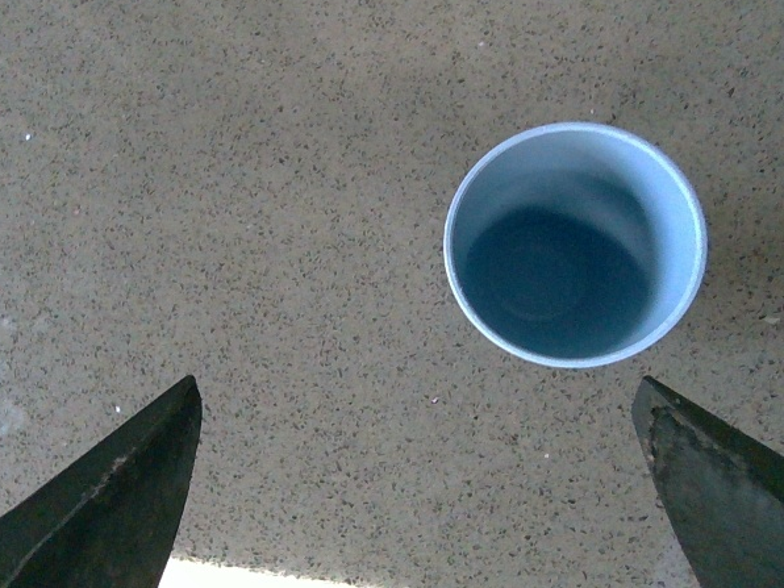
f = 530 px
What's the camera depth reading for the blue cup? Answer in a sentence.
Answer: The camera is separated from the blue cup by 258 mm.
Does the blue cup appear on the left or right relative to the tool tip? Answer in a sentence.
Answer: With respect to the fingers, the blue cup is located on the right.
